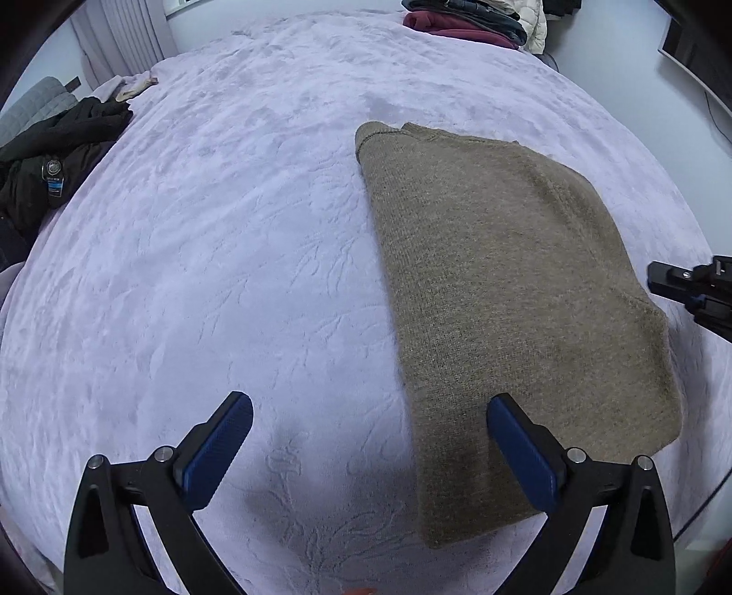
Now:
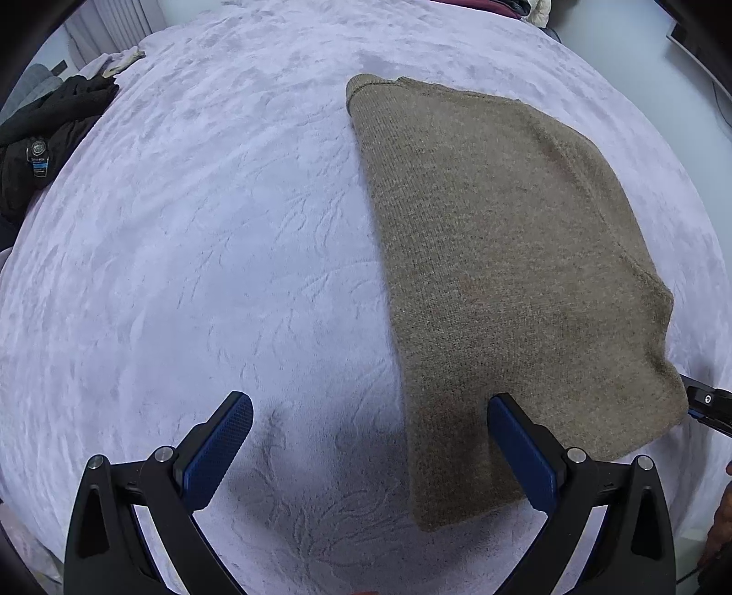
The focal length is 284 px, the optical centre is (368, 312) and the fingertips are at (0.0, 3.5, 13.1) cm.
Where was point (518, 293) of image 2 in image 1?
[514, 330]
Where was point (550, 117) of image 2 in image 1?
[546, 157]
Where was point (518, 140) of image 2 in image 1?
[515, 185]
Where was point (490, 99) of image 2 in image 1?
[489, 143]
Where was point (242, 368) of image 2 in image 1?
[260, 401]
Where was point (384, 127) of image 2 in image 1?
[393, 179]
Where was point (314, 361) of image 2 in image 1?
[327, 396]
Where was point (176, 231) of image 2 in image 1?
[195, 269]
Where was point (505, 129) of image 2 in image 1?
[503, 174]
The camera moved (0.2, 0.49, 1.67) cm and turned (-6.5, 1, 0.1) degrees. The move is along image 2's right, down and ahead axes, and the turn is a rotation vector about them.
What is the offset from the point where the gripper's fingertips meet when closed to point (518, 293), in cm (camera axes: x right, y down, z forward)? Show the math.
In image 1: (514, 330)
Lens distortion: too large to triangulate
Depth ~ 11.8 cm
Right of the camera ~ 7.0 cm
Down from the camera ~ -0.9 cm
From the fingertips = (right, down, depth) - fingertips = (7.0, -0.9, 11.8) - (0.0, 3.5, 13.1) = (7.0, -4.4, -1.3) cm
Between the fingers? no
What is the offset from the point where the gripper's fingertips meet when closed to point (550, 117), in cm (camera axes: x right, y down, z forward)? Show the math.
In image 1: (546, 157)
Lens distortion: too large to triangulate
Depth ~ 15.5 cm
Right of the camera ~ 15.1 cm
Down from the camera ~ -16.1 cm
From the fingertips = (right, down, depth) - fingertips = (15.1, -16.1, 15.5) - (0.0, 3.5, 13.1) = (15.1, -19.6, 2.4) cm
Between the fingers? no
